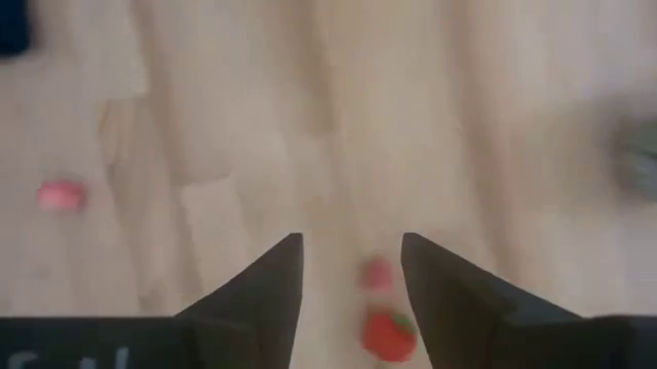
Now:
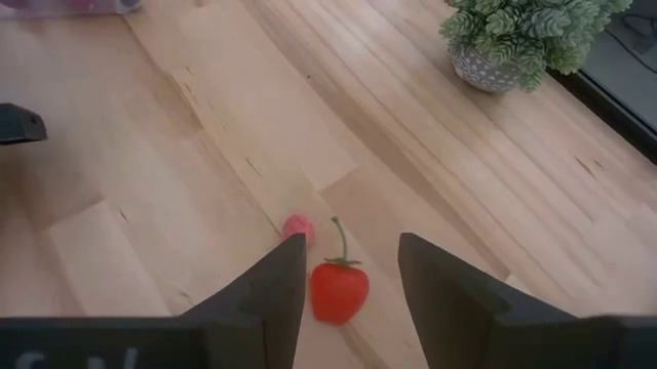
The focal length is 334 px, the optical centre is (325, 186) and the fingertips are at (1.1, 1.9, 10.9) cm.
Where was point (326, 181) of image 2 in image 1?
[427, 232]
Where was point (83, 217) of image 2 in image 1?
[209, 187]
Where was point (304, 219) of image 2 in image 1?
[390, 268]
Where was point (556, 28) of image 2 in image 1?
out of view
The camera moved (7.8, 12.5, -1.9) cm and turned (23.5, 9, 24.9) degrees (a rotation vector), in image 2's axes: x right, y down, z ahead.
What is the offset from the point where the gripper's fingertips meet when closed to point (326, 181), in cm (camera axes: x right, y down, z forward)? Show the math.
Match in image 1: (427, 232)
Lens distortion: small
With the camera's turn undone = (427, 232) rotated by (-23.5, -9, -24.9) degrees = (423, 336)
Parallax in y = 336 - 181 = 155 px
Pixels from centre = 336 - 186 = 150 px
Depth = (focal length * move down - pixels from centre * move ahead) / parallax = (334 * 12.5 - 150 * (-1.9)) / 155 = (4175 - (-285)) / 155 = 4460 / 155 = 28.8 cm
Right of the camera = (x - centre x) * depth / focal length = (326 - 325) * 28.8 / 334 = 0.1 cm
Down from the camera = (y - centre y) * depth / focal length = (181 - 186) * 28.8 / 334 = -0.4 cm
From the fingertips = (right, down, depth) - fingertips = (0.1, -0.4, 28.8) - (1.1, 1.9, 10.9) = (-1.0, -2.3, 17.9) cm
Would closing now pinch that exact spot? no
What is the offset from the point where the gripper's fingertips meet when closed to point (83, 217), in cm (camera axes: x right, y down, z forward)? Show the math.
Match in image 1: (209, 187)
Lens distortion: small
With the camera's turn undone = (209, 187) rotated by (-23.5, -9, -24.9) degrees = (175, 409)
Parallax in y = 409 - 217 = 192 px
Pixels from centre = 409 - 186 = 223 px
Depth = (focal length * move down - pixels from centre * move ahead) / parallax = (334 * 12.5 - 223 * (-1.9)) / 192 = (4175 - (-423.7)) / 192 = 4598.7 / 192 = 24.0 cm
Right of the camera: about -17.6 cm
Down from the camera: about 2.3 cm
From the fingertips = (right, down, depth) - fingertips = (-17.6, 2.3, 24.0) - (1.1, 1.9, 10.9) = (-18.7, 0.4, 13.1) cm
Would closing now pinch that exact spot? no
